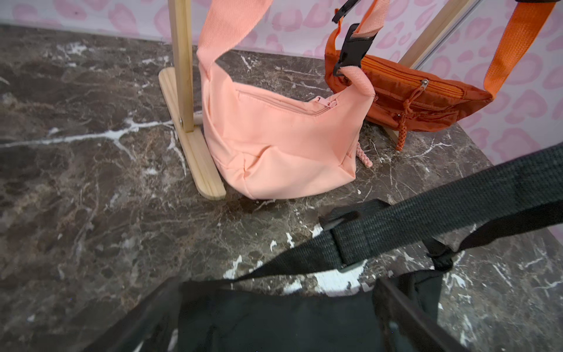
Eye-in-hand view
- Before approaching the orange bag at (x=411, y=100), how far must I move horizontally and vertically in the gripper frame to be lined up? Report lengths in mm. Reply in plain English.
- To center the orange bag at (x=411, y=100) on the tool axis, the gripper moves 266 mm to the right and 37 mm up.
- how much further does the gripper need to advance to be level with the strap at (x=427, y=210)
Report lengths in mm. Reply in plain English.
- Moving straight along its axis, the tool tip reaches the level of the strap at (x=427, y=210) after 33 mm.
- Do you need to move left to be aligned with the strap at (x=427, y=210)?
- no
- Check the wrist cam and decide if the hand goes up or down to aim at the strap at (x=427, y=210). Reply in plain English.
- To be aimed dead at the strap at (x=427, y=210), I should move in my camera view up.
